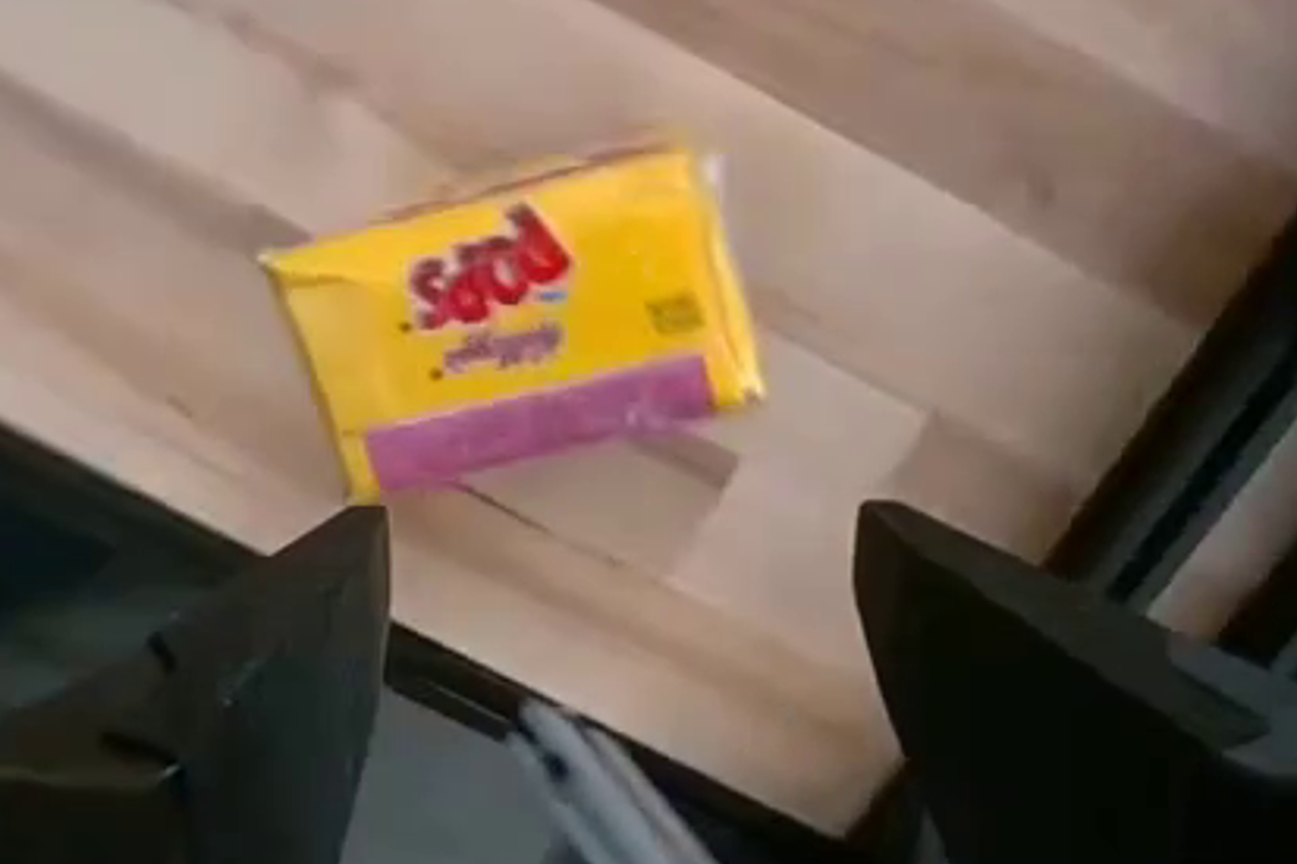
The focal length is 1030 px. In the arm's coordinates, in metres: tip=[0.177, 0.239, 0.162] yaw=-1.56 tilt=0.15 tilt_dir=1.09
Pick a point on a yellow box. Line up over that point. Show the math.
Yellow box: pixel (522, 322)
Where the gripper would land: (655, 393)
Offset right in the picture ≈ -0.020 m
Offset up in the picture ≈ 0.010 m
Picture right, in the arm's axes = (cos(yaw), sin(yaw)) = (cos(-1.56), sin(-1.56)) = (0.011, -1.000)
Picture up, in the arm's axes = (-sin(yaw), cos(yaw)) = (1.000, 0.011)
Move = offset right × picture right + offset up × picture up = -0.020 × (0.011, -1.000) + 0.010 × (1.000, 0.011) = (0.010, 0.020) m
Target = tip + move = (0.177, 0.239) + (0.010, 0.020) = (0.187, 0.259) m
Length of the move = √(0.010² + 0.020²) = 0.022 m
Lined up before moving (within 0.02 m)? 0.022 ≥ 0.02, so no
